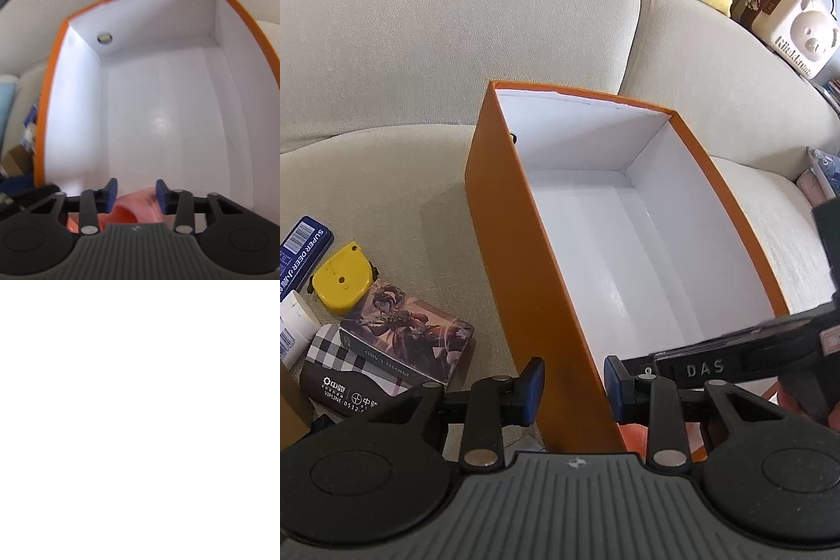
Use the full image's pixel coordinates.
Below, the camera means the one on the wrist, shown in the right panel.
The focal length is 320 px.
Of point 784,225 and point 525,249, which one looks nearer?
point 525,249

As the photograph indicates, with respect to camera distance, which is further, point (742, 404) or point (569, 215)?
point (569, 215)

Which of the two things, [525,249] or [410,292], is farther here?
[410,292]

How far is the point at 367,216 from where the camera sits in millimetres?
254

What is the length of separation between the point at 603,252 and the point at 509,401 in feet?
0.79

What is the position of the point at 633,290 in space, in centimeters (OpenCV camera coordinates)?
(7.1, 1.0, 30.8)

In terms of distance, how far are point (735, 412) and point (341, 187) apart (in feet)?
1.14

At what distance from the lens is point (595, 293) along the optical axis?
0.954 feet

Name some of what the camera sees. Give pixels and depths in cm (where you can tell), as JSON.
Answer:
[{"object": "open orange box", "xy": [523, 268], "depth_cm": 18.8}, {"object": "illustrated card box", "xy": [411, 329], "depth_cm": 19.6}, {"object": "plaid black case", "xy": [338, 374], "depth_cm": 17.5}, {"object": "white tube", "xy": [282, 331]}, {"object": "blue tin", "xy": [292, 263]}, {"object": "yellow tape measure", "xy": [343, 277], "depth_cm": 20.7}]

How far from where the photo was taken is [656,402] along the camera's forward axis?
8.2 centimetres

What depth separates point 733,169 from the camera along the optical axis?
0.55m

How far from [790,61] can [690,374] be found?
79.5cm

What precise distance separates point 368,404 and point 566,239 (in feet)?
0.73

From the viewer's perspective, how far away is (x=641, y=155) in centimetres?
35.8

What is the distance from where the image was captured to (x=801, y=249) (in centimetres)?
49.1

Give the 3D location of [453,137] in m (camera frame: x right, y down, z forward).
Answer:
(-0.126, -0.167, 0.338)

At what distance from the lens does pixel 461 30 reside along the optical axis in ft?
0.96

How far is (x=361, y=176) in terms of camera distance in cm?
27.2
